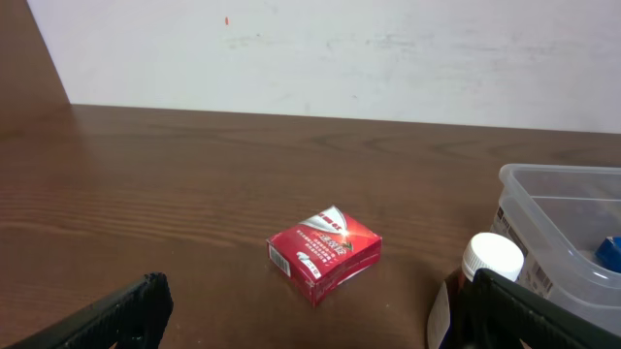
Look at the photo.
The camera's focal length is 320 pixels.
Estimate how much forward motion is left before the fingertips draw level with the container located at 576,282. Use centimetres. Roughly is fine.

8 cm

From the fingertips, how far forward (along the gripper axis) is the bottle in centimetres? Roughly is fine.

7 cm

Camera view: the container located at 576,282 left or right of the gripper?

right

Which direction, left or right, aligns the end effector with the bottle?

right

By how much should the gripper move forward to bring its tips level with the small red box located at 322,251 in centimetres? Roughly is fine.

15 cm

